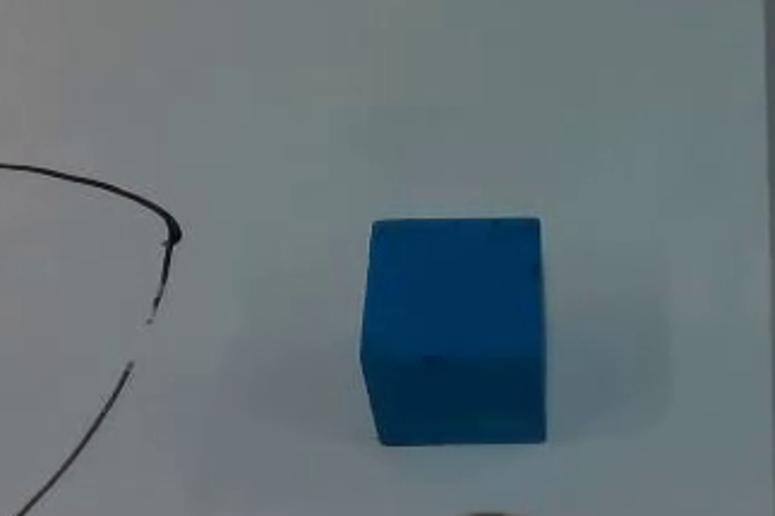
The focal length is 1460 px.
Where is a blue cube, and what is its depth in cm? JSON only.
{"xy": [457, 330], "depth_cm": 39.4}
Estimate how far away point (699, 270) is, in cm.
46.9
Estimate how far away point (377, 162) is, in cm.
50.5
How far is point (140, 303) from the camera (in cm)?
47.3
